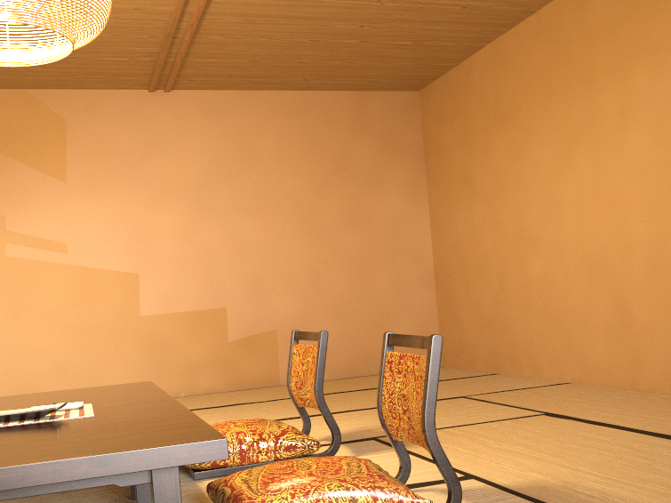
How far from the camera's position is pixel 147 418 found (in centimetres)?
235

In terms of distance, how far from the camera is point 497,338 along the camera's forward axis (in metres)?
6.11

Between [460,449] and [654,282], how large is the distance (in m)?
1.84

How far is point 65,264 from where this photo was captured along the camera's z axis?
6.12 metres

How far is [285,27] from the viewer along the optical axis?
5.30 meters

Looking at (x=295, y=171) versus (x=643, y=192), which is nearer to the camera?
(x=643, y=192)

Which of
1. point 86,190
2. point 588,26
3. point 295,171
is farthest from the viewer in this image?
point 295,171

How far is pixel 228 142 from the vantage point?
6.62 m

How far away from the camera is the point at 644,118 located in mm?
4474

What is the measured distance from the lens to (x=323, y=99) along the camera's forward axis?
6922 millimetres

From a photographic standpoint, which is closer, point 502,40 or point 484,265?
point 502,40

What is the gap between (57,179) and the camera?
6.16 metres

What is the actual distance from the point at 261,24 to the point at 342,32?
601 mm

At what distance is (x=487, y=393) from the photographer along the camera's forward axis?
5.02 meters

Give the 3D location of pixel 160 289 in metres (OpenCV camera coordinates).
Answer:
(-1.41, 0.31, 6.33)

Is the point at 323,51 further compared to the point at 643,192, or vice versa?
the point at 323,51

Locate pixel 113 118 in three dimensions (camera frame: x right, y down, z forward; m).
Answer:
(-1.77, -1.06, 6.34)

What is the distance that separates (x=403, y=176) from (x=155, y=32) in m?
2.71

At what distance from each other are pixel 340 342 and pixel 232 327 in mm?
956

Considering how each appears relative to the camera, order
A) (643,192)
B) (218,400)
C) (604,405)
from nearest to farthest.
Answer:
(604,405), (643,192), (218,400)

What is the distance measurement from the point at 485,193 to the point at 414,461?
11.3 feet

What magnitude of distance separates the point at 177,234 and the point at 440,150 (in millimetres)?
2355

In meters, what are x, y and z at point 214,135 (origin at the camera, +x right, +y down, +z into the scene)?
(-1.00, -0.96, 6.59)
